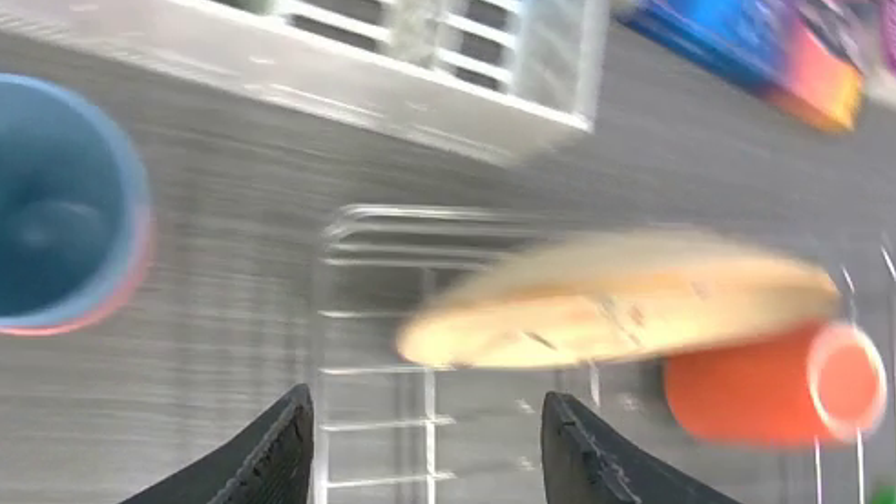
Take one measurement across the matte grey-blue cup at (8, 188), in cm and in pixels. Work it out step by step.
Real size: about 7.9 cm
Opposite edges: (8, 75), (8, 331)
Size in pixels = 331 - 75 = 256 px
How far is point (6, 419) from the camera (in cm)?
34.1
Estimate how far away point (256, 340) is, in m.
0.388
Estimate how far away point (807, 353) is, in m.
0.370
